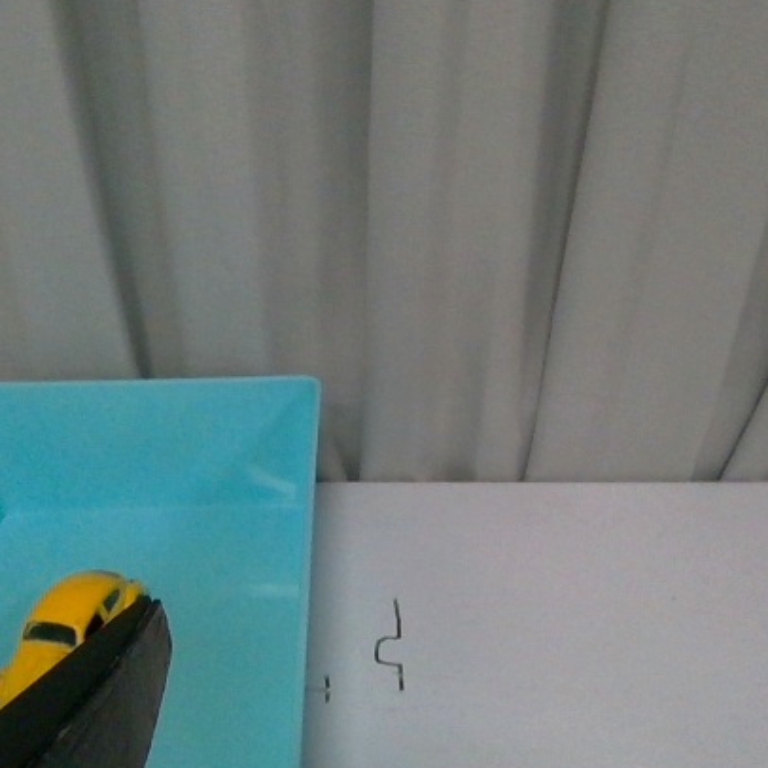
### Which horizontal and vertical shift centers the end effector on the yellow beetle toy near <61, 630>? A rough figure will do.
Left 0.18 m / down 0.21 m.

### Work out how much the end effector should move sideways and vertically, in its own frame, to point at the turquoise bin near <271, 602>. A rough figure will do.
Left 0.08 m / down 0.25 m.

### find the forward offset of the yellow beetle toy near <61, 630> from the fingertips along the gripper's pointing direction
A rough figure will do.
0.21 m.

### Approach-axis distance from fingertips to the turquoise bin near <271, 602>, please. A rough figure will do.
0.27 m.

